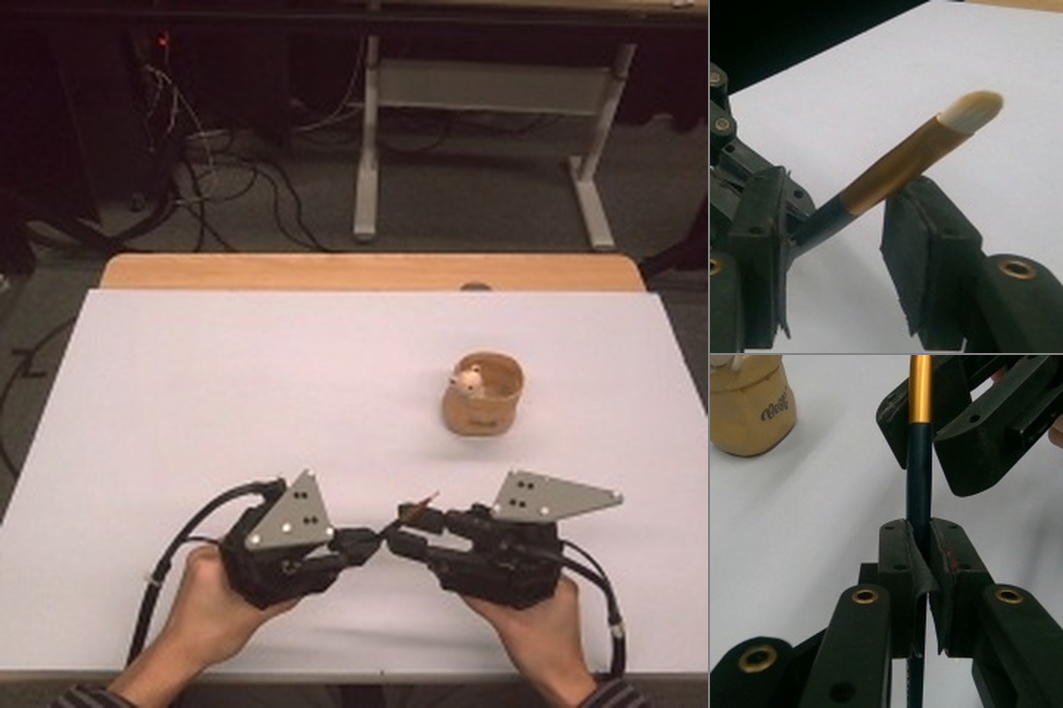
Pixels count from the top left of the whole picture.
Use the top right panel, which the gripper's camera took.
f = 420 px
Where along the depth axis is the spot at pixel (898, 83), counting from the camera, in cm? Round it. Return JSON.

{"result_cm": 43}

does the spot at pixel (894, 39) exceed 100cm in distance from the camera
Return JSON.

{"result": false}

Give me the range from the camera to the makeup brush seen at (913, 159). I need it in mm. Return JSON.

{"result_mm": 69}

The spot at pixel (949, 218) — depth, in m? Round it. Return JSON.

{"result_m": 0.08}

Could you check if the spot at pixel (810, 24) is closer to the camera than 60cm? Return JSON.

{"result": false}

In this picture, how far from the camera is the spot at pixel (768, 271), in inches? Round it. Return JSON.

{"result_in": 3}

